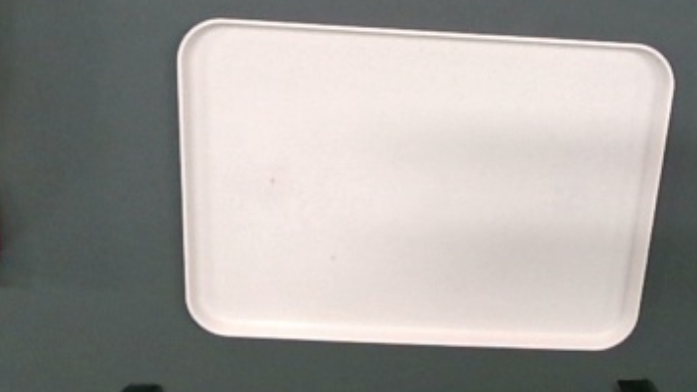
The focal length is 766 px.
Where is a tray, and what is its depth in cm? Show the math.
Position in the image: (426, 186)
Opposite edges: (182, 175), (656, 204)
Size in pixels = sqrt((656 - 182)**2 + (204 - 175)**2) = 475 px
True size ~ 34.4 cm
Distance from the camera = focal length * true size / size in pixels = 766 * 34.4 / 475 = 55.5 cm
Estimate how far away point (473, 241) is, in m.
0.566
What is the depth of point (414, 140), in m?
0.541
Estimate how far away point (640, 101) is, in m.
0.539
